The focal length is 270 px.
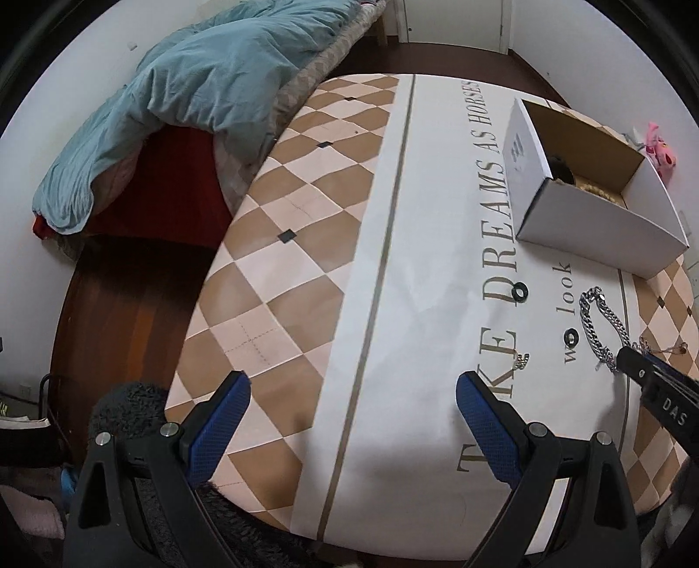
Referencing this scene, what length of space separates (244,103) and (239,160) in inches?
3.46

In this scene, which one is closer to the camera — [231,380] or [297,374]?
[231,380]

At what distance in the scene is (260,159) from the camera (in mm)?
338

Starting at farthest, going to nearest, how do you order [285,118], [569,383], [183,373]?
[285,118] → [183,373] → [569,383]

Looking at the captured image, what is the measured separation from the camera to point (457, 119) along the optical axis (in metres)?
0.249

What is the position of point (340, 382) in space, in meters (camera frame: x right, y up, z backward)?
(-0.007, -0.054, -0.165)

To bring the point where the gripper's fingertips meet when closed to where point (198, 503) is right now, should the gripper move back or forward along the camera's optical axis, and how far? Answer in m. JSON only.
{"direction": "back", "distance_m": 0.089}

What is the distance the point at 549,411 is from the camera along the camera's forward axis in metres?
0.132

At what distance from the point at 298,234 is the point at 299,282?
0.044 meters

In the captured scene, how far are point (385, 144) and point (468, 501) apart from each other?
314mm

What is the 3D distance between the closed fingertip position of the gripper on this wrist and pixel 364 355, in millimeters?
40

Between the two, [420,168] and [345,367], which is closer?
[345,367]

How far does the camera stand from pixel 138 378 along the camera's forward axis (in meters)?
0.689

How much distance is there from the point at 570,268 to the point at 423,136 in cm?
19.5

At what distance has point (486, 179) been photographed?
0.682 ft

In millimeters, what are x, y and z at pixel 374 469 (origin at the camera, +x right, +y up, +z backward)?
(14, -106, -141)

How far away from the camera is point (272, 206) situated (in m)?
0.231

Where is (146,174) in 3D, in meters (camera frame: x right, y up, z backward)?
(-0.407, 0.243, -0.372)

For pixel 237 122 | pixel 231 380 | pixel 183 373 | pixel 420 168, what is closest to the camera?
pixel 231 380

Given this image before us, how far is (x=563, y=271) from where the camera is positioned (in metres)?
0.165

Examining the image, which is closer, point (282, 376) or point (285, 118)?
point (282, 376)

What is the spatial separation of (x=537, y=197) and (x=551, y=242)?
5.3 centimetres

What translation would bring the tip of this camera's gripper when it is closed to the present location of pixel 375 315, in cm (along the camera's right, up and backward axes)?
(1.6, 2.2, -4.8)

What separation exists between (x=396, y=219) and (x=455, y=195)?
59 mm

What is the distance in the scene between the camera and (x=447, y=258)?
18.5cm

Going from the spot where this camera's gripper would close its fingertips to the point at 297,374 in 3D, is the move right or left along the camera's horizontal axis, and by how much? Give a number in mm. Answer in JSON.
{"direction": "left", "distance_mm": 36}

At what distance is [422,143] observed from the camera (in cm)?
23.7
